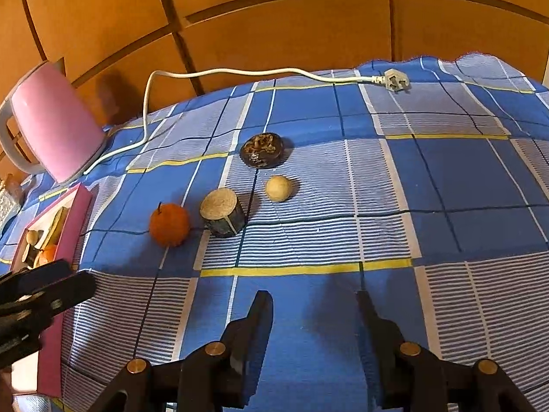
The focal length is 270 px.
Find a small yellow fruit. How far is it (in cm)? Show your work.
Pixel: (277, 188)
Opposite edges: (265, 188), (292, 188)
Size in the image = 292 - 265 = 27 px
Real size ≈ 2.3 cm
Distance from the camera = focal length * real size / size in the image = 270 * 2.3 / 27 = 23.0 cm
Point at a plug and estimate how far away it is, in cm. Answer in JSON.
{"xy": [396, 80], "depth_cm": 32.8}
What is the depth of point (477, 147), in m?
0.248
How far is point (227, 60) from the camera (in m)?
0.406
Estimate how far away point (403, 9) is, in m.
0.326
